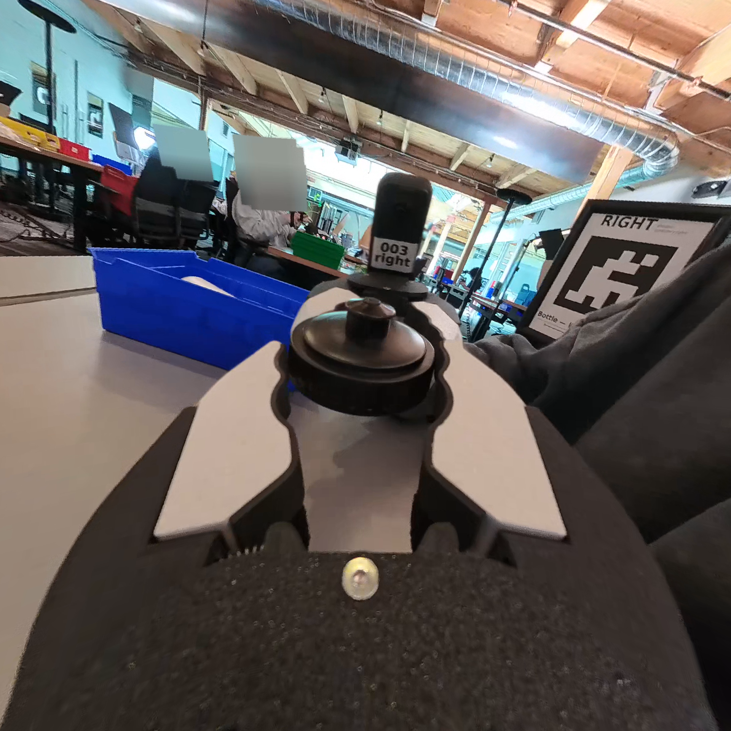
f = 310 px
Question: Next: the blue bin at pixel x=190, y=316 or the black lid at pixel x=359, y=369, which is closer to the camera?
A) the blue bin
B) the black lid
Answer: B

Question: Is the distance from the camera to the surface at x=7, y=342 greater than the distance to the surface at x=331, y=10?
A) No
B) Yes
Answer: A

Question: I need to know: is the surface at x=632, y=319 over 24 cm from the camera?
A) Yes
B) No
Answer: A

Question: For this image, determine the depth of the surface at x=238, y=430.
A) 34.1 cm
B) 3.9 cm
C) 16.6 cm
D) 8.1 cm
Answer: D

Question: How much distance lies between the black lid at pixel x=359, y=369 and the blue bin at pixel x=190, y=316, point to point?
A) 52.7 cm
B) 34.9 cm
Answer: B

